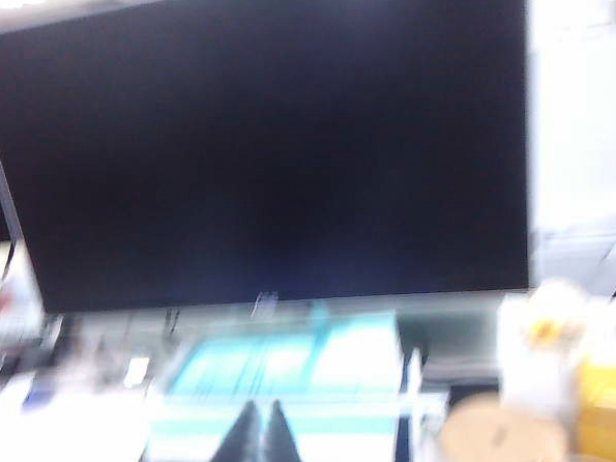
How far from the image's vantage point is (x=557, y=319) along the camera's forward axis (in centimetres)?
44.7

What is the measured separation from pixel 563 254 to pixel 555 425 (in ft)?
0.96

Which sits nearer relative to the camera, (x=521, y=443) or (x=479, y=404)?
(x=521, y=443)

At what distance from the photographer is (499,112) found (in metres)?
0.40

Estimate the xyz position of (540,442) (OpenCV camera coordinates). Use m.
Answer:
(0.203, 0.184, 0.413)

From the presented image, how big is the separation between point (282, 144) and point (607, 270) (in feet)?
1.57

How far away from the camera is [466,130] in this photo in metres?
0.41

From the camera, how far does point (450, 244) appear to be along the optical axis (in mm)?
446

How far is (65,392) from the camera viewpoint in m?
0.74

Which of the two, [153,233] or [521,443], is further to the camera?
[153,233]

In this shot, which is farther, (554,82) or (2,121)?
(554,82)

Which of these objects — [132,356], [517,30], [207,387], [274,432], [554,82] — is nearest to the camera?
[274,432]

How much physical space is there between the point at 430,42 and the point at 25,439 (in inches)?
27.53

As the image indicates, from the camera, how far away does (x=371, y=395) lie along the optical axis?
47.8 cm

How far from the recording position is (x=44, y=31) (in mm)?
448

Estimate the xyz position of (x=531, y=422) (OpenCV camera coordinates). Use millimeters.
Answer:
(206, 176, 437)

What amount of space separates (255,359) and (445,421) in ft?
0.75

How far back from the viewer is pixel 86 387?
2.440 ft

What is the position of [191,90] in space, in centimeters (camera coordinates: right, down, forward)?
(-11.0, -13.2, 44.1)

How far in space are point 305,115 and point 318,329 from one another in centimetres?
29.9

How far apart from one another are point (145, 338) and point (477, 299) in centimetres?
51.9

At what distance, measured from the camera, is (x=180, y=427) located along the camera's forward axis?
1.602ft

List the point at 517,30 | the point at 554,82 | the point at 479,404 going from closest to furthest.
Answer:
the point at 517,30
the point at 479,404
the point at 554,82
